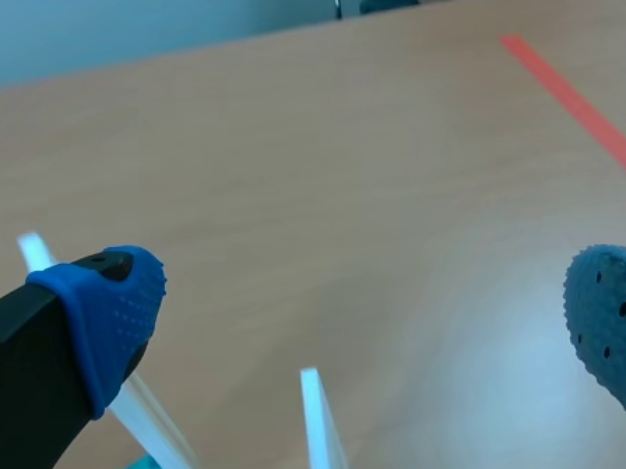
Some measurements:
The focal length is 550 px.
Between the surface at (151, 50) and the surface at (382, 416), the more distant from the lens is the surface at (151, 50).
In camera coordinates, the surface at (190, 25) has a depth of 928 mm.
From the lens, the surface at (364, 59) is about 498 mm away.
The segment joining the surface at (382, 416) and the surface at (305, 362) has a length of 50 mm.
